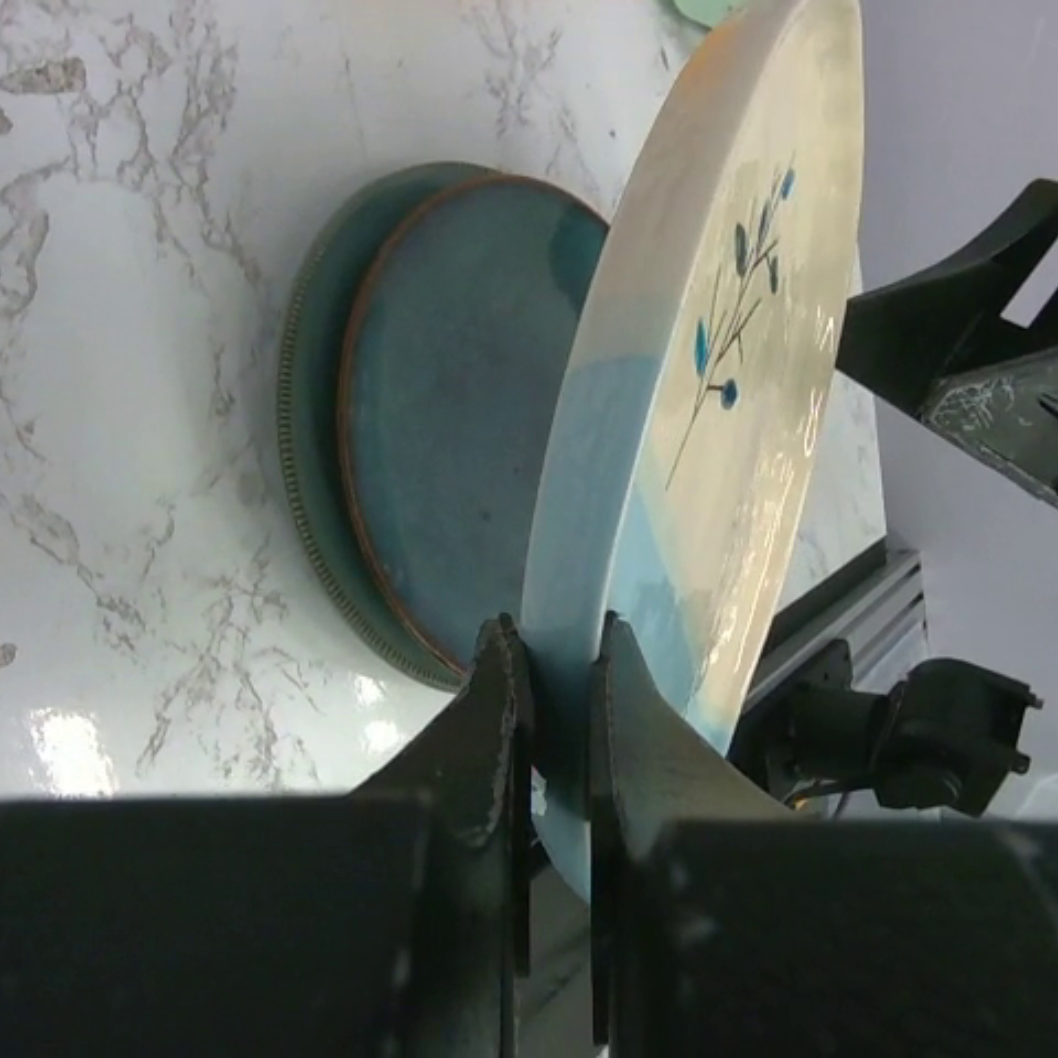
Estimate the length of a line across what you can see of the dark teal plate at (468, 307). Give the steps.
Real size ≈ 17.8 cm
Edge pixels: (398, 617), (501, 177)
Apparent size = √((501 - 398)² + (617 - 177)²) = 452 px
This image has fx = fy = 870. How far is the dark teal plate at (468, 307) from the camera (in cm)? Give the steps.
Depth = focal length · real size / apparent size = 870 · 17.8 / 452 = 34.3 cm
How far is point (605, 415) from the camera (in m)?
0.117
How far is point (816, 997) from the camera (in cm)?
3.0
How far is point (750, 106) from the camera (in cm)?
12.6
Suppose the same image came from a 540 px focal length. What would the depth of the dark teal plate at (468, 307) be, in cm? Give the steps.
Depth = focal length · real size / apparent size = 540 · 17.8 / 452 = 21.3 cm
